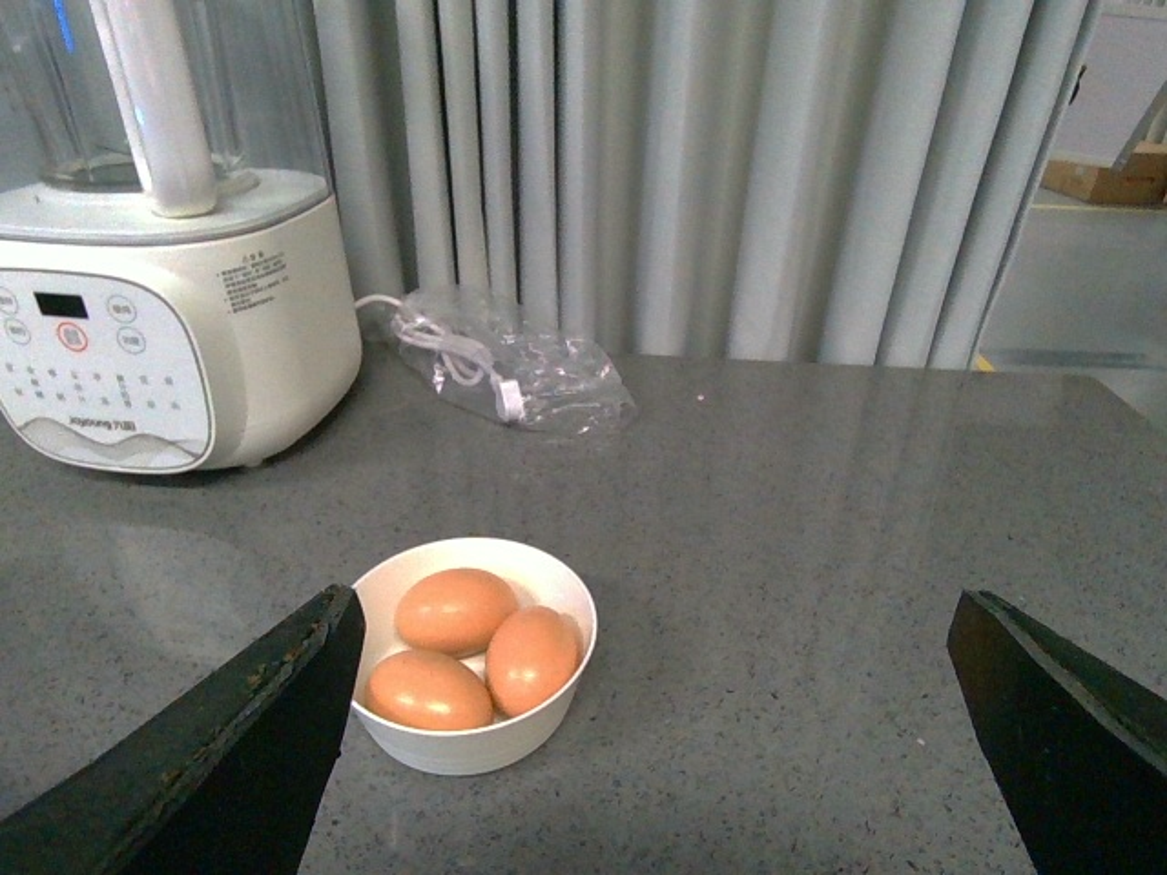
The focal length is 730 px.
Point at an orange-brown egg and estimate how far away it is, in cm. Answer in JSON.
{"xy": [533, 655], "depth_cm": 31.1}
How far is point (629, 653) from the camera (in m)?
0.371
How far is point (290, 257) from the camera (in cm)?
47.4
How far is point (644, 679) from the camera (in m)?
0.356
